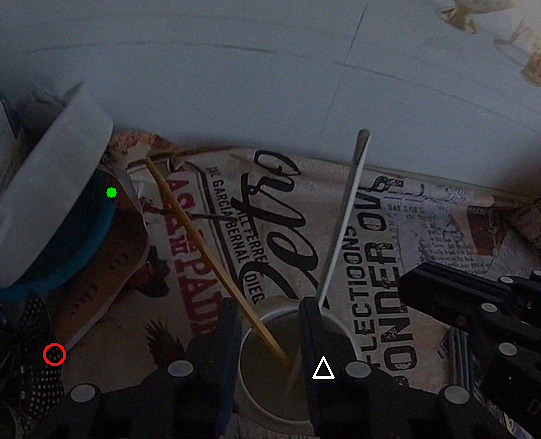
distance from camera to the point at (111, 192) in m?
0.275
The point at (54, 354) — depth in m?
0.190
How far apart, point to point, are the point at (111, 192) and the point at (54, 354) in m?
0.154
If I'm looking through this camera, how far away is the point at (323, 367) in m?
0.082
